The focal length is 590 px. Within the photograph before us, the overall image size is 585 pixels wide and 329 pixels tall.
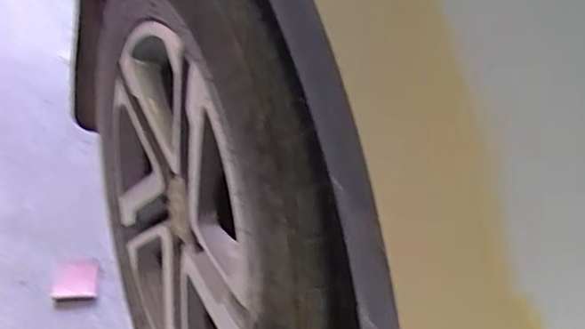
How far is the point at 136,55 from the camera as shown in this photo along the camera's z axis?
0.683m

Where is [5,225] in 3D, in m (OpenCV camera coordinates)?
(-0.527, 0.112, 1.083)

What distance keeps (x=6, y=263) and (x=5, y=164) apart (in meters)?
0.316

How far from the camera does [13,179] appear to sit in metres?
1.197

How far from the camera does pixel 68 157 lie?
4.143 feet

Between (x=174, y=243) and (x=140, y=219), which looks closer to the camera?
(x=174, y=243)

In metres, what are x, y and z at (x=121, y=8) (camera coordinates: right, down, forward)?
(-0.197, -0.180, 0.678)

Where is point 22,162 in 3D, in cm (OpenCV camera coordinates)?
(-57.6, -0.5, 125.7)

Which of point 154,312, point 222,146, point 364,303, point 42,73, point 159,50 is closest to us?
point 364,303

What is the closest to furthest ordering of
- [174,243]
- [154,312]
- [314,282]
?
[314,282]
[174,243]
[154,312]

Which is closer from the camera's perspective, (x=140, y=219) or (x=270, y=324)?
(x=270, y=324)

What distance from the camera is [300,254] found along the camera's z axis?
17.45 inches

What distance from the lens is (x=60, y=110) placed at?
1372mm

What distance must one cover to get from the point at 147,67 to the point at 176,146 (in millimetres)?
101

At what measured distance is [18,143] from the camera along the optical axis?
130.0 centimetres

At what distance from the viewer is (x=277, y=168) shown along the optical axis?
0.443 meters

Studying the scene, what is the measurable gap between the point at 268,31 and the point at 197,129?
159mm

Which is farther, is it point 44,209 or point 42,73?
point 42,73

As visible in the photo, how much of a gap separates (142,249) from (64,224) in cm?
36.1

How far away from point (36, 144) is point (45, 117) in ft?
0.296

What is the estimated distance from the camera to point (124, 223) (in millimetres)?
858

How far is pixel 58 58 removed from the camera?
1.556 meters

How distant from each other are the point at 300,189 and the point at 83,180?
2.861 feet
